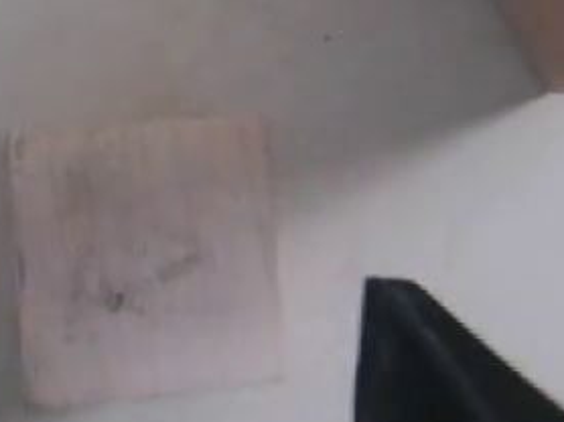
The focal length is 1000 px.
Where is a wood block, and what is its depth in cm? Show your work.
Position in the image: (145, 220)
Opposite edges: (135, 126), (157, 395)
Size in pixels = √((157 − 135)² + (395 − 126)²) = 270 px
Physical size ≈ 3.9 cm
Distance from the camera = focal length × physical size / size in pixels = 1000 × 3.9 / 270 = 14.4 cm
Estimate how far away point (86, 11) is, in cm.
18.4
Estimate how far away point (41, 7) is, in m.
0.18
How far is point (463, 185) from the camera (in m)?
0.20
